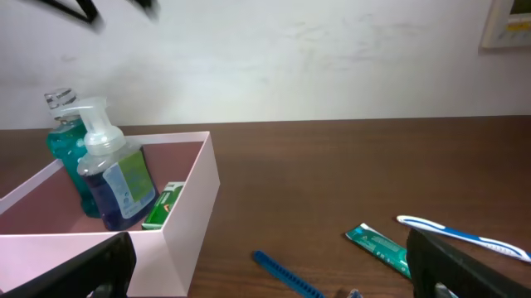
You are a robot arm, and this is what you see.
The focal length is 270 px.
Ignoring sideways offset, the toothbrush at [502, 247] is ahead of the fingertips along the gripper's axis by 14 cm.
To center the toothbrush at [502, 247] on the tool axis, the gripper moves 25 cm to the right and 14 cm down.
